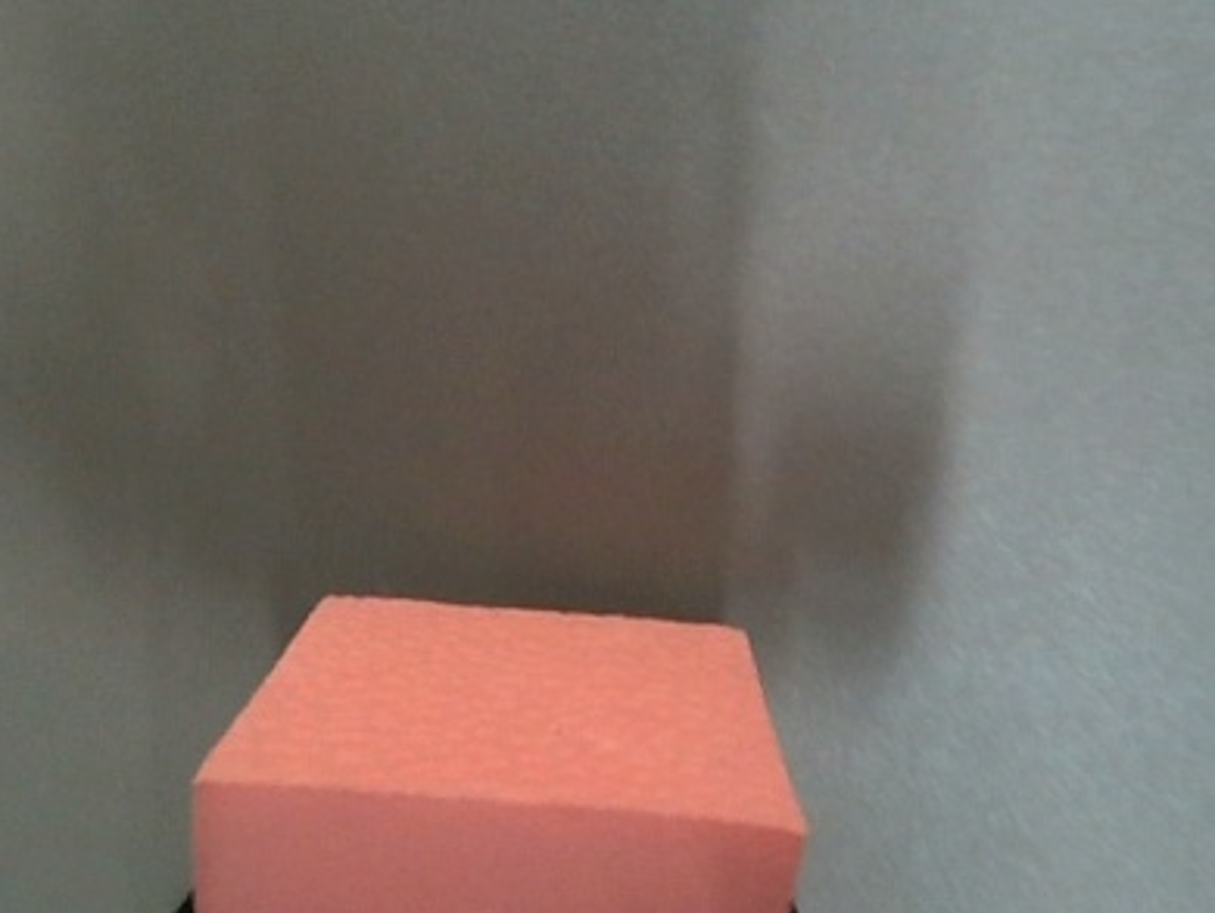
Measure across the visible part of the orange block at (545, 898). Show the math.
Real size ≈ 5.7 cm
Edges: (197, 896), (789, 901)
Size in pixels = √((789 - 197)² + (901 - 896)²) = 592 px
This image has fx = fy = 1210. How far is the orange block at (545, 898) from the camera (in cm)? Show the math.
Distance = focal length · real size / size in pixels = 1210 · 5.7 / 592 = 11.7 cm
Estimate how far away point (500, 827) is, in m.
0.114
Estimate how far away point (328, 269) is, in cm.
17.7
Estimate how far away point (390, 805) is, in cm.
11.4
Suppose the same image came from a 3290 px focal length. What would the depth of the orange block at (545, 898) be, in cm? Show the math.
Distance = focal length · real size / size in pixels = 3290 · 5.7 / 592 = 31.7 cm
